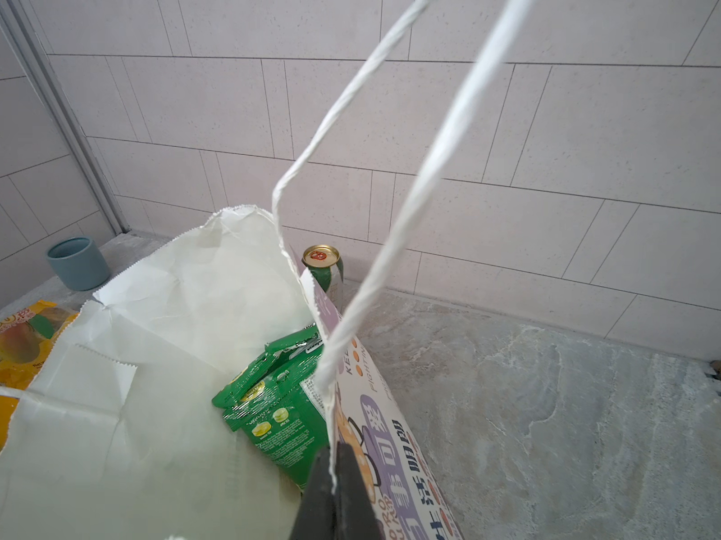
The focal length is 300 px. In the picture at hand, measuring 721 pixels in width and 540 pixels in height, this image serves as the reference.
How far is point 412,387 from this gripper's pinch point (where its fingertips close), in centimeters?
35.1

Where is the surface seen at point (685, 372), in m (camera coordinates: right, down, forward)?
(0.458, 0.137, 0.464)

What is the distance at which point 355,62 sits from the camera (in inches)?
16.57

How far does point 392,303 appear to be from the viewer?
1.778ft

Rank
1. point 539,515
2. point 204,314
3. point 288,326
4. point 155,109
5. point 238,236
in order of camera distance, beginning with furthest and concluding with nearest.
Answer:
point 155,109 > point 539,515 > point 288,326 > point 204,314 > point 238,236

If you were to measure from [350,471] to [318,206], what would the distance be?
1.665ft

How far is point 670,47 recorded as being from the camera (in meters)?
0.343

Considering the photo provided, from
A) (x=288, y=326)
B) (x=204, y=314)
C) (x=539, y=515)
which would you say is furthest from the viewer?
(x=539, y=515)

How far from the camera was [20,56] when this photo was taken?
51.7cm

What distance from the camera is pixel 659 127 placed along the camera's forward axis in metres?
0.377

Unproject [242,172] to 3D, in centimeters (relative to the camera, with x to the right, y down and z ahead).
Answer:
(-22.2, -16.8, 56.0)

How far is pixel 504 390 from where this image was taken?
0.423 metres

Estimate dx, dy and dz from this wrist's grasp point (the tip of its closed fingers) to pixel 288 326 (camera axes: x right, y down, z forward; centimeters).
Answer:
(-5.8, -0.7, 18.3)

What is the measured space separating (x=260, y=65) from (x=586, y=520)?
656 mm

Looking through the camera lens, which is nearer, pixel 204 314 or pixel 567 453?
pixel 204 314

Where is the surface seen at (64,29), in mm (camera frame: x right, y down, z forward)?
(-504, -384, 501)

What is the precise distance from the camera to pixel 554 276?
50.3cm

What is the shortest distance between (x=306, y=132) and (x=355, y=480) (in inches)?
19.38

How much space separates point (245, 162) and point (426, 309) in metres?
0.407

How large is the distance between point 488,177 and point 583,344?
285 millimetres

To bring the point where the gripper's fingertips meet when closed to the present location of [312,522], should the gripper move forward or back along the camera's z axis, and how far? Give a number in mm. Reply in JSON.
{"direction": "back", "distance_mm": 29}

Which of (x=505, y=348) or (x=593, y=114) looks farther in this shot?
(x=505, y=348)

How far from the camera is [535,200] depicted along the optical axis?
1.478 ft

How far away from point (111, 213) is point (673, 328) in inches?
43.98

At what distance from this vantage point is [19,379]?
340 millimetres

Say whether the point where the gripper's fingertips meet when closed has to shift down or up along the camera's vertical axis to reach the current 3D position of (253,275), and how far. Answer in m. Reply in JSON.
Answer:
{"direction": "up", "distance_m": 0.052}

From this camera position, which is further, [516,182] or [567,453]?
[516,182]
